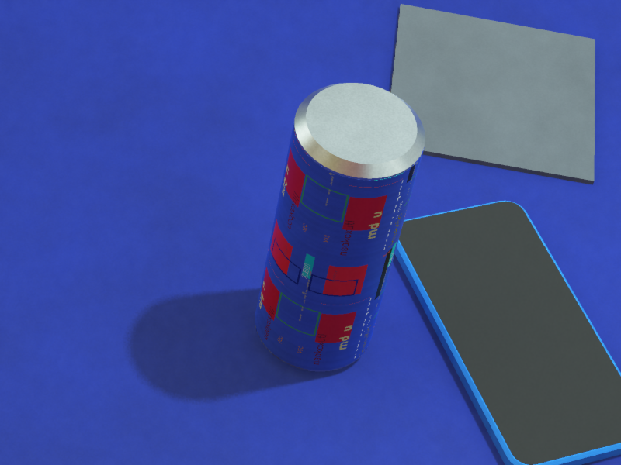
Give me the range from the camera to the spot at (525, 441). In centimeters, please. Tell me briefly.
About 83.1 centimeters.
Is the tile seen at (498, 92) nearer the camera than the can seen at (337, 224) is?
no
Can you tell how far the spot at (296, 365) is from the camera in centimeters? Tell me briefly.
Somewhere near 84.3 centimeters.
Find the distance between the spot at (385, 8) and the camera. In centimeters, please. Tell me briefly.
It's roughly 101.5 centimeters from the lens.
